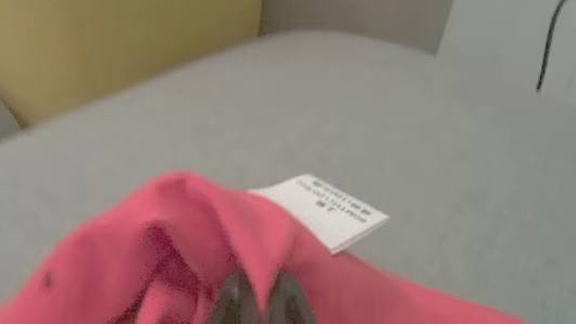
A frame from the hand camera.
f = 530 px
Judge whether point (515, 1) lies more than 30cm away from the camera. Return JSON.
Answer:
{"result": true}
